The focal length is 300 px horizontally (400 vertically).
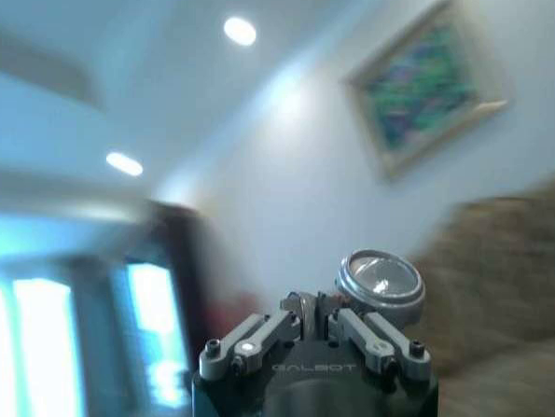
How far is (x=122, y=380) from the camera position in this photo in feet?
9.892

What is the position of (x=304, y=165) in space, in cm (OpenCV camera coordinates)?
(21.8, -26.2, 245.1)

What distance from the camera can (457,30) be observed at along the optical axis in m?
1.849

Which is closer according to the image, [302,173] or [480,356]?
[480,356]

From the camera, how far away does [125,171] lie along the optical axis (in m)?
3.020

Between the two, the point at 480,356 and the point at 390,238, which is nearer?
the point at 480,356

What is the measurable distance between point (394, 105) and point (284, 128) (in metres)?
0.906

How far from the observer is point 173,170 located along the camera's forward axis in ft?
10.738

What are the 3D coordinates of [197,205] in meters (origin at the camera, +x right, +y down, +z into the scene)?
(-0.822, -0.023, 3.131)

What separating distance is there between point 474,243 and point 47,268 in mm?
4034

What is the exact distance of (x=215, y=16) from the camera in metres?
2.062

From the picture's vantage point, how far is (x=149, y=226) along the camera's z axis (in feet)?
9.520

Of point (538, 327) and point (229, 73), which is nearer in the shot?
point (538, 327)

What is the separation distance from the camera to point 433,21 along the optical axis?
1925 mm

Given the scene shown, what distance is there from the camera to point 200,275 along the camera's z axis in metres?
2.894

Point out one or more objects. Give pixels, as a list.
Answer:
- can (379, 281)

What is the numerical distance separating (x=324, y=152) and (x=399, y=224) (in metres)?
0.707

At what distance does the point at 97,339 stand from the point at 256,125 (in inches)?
91.56
